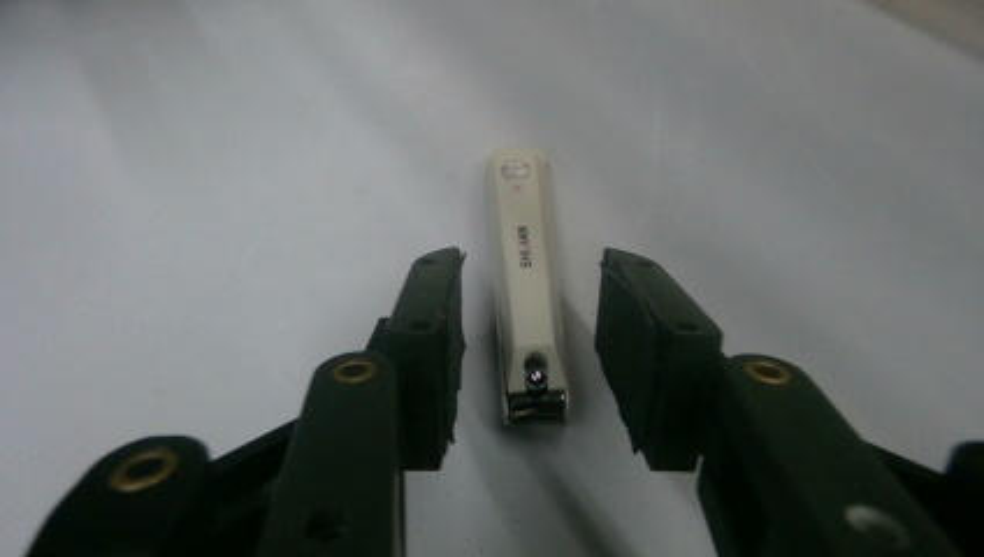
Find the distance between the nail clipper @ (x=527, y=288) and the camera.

Around 11.0 cm.

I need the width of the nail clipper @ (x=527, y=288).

About 1.4 cm, judging by the image.

